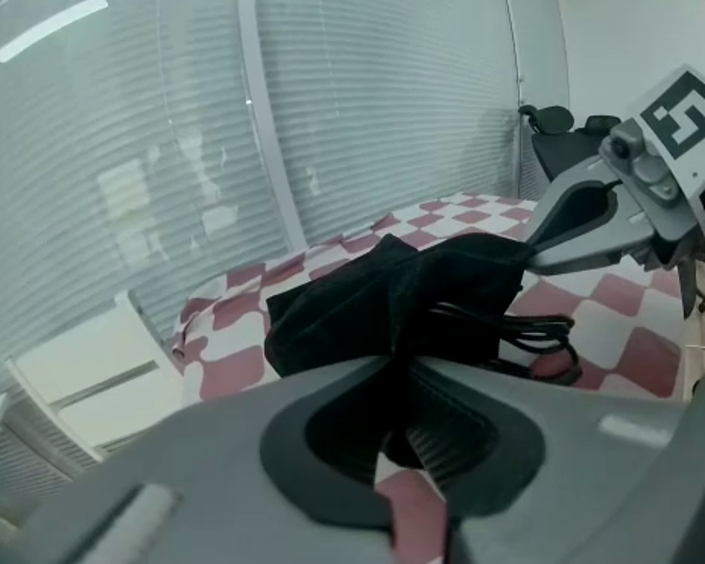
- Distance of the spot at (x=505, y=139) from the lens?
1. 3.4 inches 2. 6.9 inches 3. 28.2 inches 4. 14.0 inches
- 3
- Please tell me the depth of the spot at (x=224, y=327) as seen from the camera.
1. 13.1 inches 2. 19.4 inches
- 1
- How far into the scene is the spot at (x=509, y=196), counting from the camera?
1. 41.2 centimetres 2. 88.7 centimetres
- 2
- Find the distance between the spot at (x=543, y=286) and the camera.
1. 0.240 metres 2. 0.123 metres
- 1
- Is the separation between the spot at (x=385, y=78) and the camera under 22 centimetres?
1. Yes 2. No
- 2
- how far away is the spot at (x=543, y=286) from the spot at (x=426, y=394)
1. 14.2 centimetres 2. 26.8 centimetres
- 2
